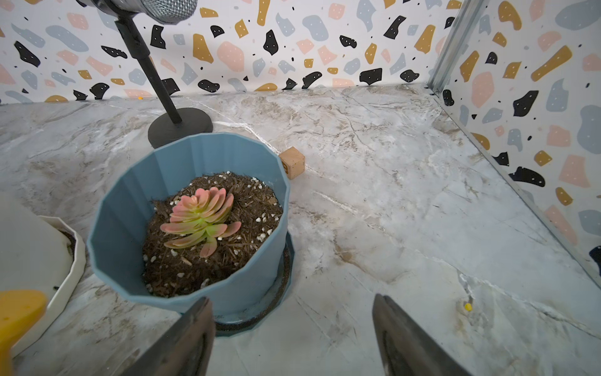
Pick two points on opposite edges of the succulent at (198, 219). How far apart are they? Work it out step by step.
Actual size ≈ 4.2 cm
Opposite edges: (180, 199), (215, 238)
Size in the image = sqrt((215 - 180)^2 + (238 - 199)^2) = 52 px
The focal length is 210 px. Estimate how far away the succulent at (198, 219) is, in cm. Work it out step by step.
Depth = focal length * actual size / size in the image = 210 * 4.2 / 52 = 17.0 cm
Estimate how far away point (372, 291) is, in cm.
23.2
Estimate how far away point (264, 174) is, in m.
0.210
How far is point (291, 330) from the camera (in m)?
0.211
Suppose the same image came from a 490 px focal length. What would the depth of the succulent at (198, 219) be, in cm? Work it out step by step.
Depth = focal length * actual size / size in the image = 490 * 4.2 / 52 = 39.6 cm
